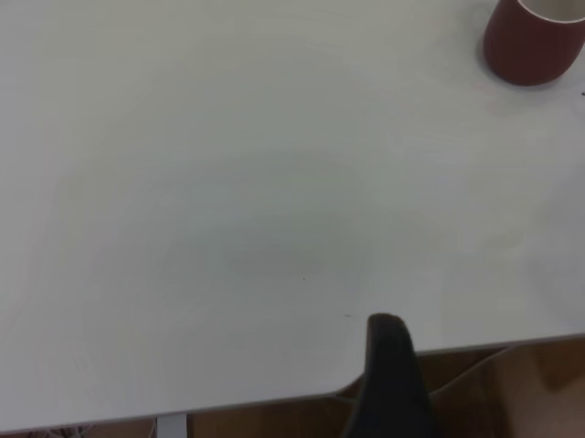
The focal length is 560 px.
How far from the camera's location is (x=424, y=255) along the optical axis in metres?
0.49

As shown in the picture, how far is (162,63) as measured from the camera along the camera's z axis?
586 millimetres

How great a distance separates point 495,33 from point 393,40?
105 mm

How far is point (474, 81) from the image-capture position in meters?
0.58

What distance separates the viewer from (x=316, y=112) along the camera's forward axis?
1.842 feet

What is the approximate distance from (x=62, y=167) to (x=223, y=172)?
151mm

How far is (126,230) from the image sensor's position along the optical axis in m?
0.50

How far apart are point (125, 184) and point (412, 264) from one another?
0.27 metres

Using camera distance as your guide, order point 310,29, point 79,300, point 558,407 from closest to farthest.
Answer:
1. point 79,300
2. point 310,29
3. point 558,407

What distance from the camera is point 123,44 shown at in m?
0.60

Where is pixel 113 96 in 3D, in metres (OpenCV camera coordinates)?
(-0.186, -0.131, 0.568)

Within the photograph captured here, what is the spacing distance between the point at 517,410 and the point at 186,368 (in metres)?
0.95

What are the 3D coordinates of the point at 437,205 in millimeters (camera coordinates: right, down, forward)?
(128, -18, 517)

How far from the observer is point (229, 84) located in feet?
1.89

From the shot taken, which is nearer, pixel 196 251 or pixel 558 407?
pixel 196 251

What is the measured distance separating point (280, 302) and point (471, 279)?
6.54 inches

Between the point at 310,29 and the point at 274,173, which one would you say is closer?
the point at 274,173

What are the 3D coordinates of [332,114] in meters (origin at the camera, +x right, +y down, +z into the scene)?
(0.034, -0.112, 0.560)

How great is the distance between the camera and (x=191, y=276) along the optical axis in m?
0.49

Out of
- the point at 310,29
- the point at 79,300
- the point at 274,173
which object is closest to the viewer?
the point at 79,300

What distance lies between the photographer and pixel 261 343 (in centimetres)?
46.2

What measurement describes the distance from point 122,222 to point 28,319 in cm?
11.1

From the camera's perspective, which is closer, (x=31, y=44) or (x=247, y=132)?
(x=247, y=132)
